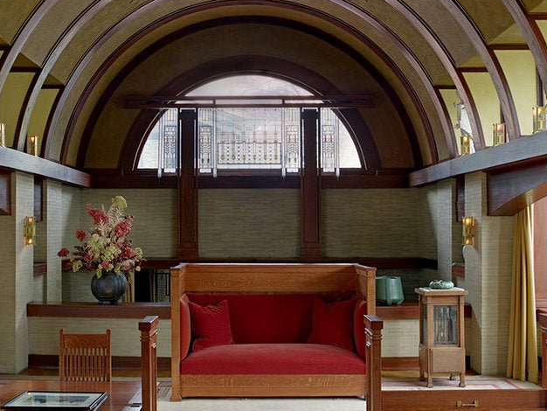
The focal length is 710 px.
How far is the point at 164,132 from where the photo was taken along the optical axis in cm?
1314

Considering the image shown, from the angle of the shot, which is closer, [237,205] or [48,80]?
[48,80]

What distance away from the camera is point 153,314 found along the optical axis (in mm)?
9736

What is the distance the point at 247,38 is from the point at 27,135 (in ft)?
15.3

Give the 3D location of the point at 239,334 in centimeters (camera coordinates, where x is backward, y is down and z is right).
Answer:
(-867, 155, -40)

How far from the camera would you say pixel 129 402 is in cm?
481

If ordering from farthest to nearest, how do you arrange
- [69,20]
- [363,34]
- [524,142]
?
[363,34] → [69,20] → [524,142]

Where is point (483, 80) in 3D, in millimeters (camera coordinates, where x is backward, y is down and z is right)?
(-9296, -1649, 2763)

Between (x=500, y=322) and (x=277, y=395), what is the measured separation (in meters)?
3.36

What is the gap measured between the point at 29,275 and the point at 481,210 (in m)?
6.25

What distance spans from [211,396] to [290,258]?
211 inches

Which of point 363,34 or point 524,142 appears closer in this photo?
point 524,142

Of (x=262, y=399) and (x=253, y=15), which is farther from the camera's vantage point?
(x=253, y=15)

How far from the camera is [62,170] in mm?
11148

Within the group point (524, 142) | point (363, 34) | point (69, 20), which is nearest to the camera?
point (524, 142)

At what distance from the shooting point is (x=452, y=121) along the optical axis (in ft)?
34.1

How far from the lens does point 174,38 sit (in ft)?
42.5

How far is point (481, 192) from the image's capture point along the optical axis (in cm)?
943

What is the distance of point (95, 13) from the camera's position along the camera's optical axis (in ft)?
30.2

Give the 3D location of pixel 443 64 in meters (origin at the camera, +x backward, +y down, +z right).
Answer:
(-9.38, -1.87, 2.26)

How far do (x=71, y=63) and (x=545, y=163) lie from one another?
656 cm

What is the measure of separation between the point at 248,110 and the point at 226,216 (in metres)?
1.98

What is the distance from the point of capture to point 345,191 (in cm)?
1310
